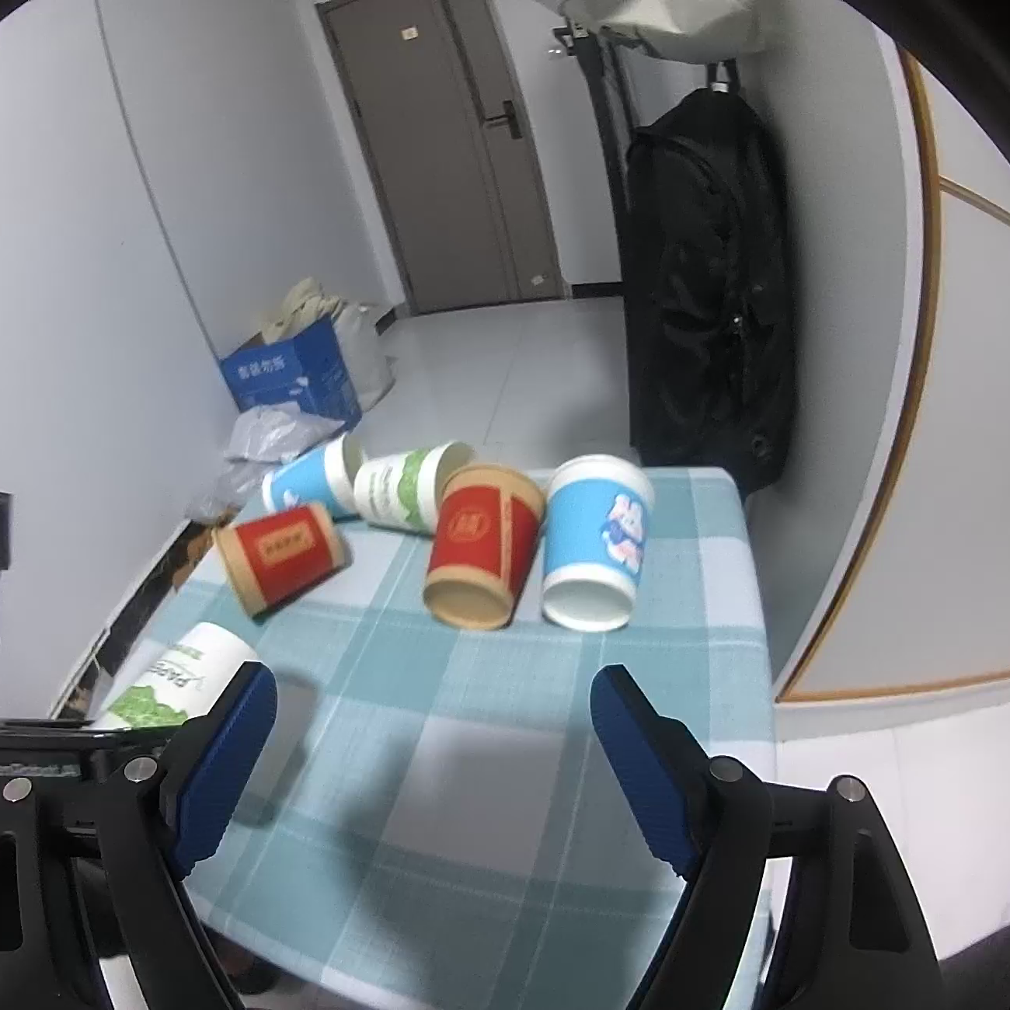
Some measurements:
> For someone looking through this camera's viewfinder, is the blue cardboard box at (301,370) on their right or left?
left
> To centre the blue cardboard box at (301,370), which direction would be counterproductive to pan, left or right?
right
